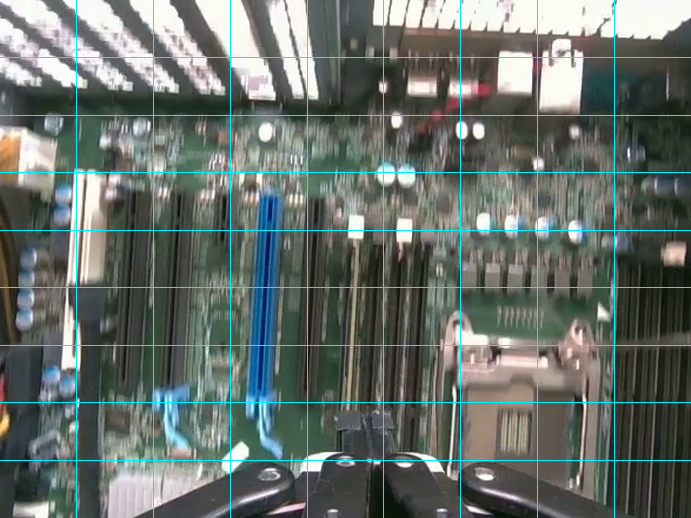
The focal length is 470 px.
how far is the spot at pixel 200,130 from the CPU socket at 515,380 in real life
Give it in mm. 184 millimetres
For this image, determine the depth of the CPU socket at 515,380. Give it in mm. 207 millimetres
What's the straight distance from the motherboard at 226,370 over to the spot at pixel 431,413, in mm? 96 millimetres
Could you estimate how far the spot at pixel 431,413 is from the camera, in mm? 209 millimetres
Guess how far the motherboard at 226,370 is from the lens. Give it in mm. 211 millimetres
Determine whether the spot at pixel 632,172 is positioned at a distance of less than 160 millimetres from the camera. no
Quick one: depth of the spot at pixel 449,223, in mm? 214 millimetres
